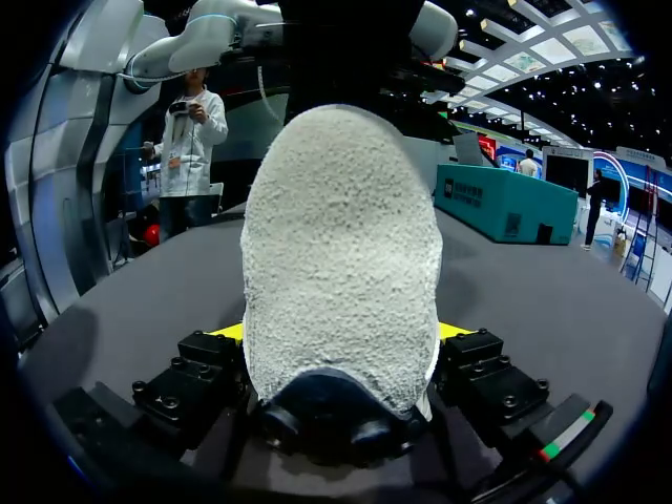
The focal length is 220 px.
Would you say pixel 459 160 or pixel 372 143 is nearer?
pixel 372 143

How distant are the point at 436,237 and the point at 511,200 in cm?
38.9

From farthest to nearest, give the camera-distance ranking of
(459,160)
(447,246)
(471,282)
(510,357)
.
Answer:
(459,160) > (447,246) > (471,282) > (510,357)

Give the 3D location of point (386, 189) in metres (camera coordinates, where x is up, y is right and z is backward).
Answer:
(0.017, 0.016, -0.069)

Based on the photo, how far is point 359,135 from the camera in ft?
0.23

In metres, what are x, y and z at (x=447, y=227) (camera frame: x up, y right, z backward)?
(0.033, 0.237, -0.441)

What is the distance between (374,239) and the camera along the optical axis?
0.07 m

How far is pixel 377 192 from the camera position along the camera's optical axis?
6.9 centimetres

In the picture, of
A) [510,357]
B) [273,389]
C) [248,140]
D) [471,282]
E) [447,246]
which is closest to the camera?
[273,389]

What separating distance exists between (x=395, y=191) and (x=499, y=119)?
8193 millimetres

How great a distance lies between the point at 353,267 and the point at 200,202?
4.345 ft

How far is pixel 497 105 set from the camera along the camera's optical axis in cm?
479.8

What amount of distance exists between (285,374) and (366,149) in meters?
0.08

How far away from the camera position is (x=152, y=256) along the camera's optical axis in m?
0.25

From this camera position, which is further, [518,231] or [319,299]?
[518,231]

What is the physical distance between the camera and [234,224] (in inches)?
16.76

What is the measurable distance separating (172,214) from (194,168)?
0.30 meters

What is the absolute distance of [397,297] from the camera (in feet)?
0.22

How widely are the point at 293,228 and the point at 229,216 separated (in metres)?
0.48

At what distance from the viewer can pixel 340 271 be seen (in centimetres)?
6.7

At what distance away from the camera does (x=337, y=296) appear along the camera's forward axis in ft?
0.21

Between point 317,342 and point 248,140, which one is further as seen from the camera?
point 248,140

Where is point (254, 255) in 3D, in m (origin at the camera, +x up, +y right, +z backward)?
(-0.004, -0.028, -0.070)
